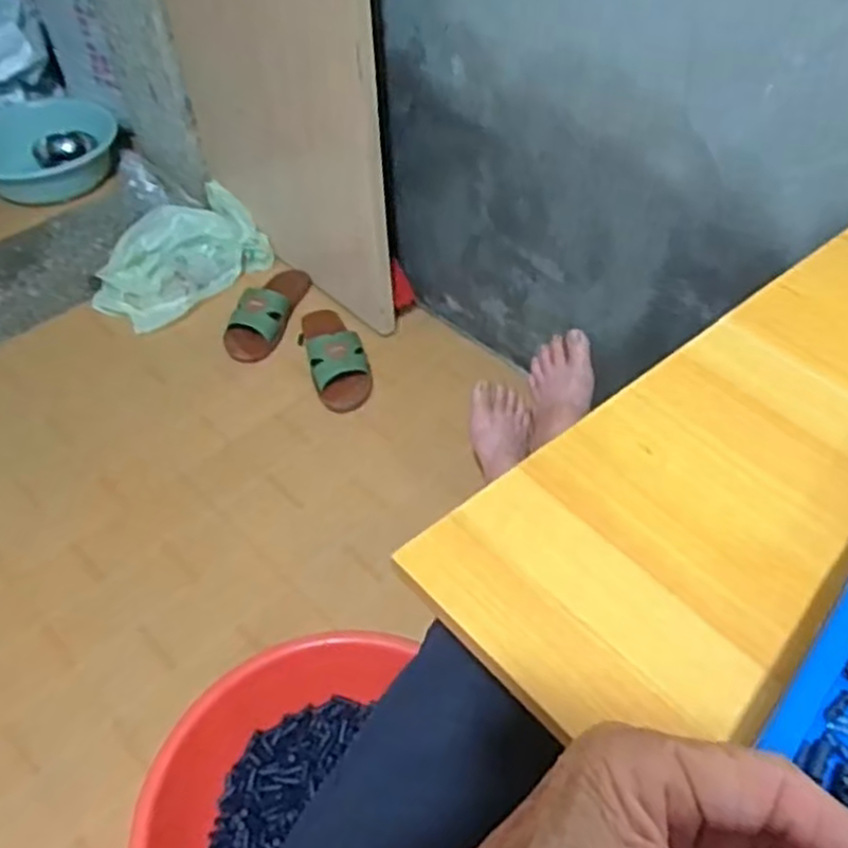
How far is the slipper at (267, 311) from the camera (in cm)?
132.5
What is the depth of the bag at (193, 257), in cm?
141.5
